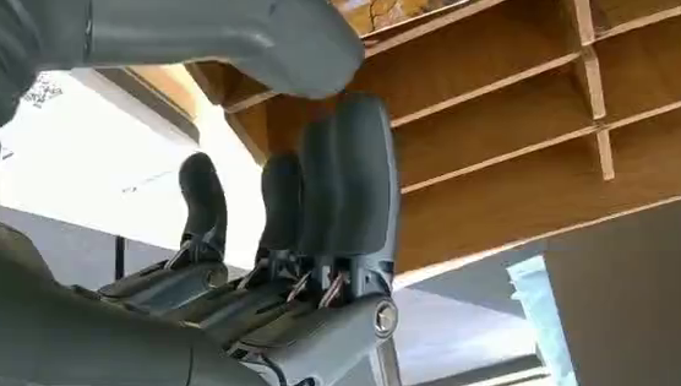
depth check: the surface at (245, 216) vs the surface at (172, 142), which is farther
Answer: surface at (245, 216)
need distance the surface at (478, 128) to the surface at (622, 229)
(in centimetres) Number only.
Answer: 15.3
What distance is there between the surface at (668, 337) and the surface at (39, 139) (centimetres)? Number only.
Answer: 32.0
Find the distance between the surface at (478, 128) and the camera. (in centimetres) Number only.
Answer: 17.0
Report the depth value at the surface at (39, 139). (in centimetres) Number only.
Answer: 27.2
